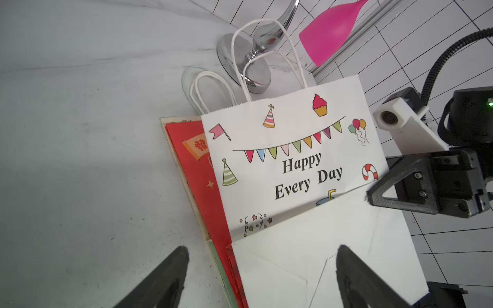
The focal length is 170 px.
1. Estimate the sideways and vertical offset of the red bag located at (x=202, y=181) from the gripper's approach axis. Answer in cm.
7.0 centimeters to the left and 4.6 centimeters down
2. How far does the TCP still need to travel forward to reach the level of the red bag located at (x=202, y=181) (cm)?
roughly 12.9 centimeters
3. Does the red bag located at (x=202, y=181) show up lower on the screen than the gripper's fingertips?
no
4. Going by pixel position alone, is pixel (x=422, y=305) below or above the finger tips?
below
